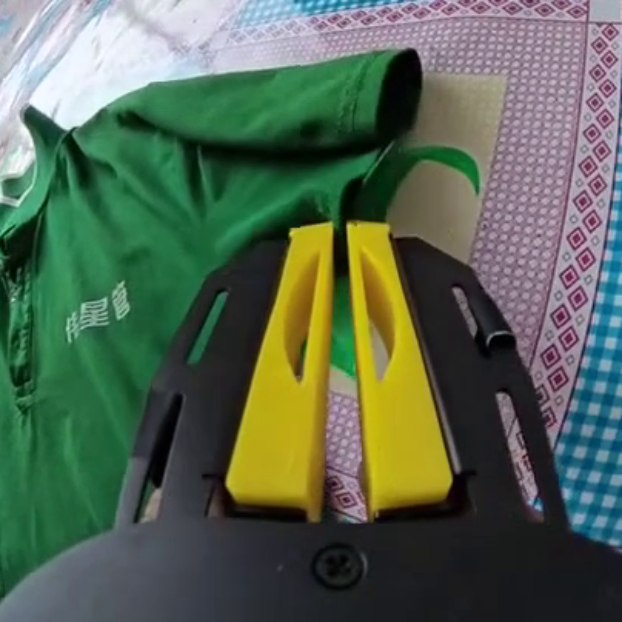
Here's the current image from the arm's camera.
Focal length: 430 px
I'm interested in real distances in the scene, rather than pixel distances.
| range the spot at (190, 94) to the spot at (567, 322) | 0.299 metres |
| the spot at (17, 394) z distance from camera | 0.411 metres |
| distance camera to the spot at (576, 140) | 0.194 metres |
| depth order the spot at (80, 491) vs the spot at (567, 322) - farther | the spot at (80, 491) |
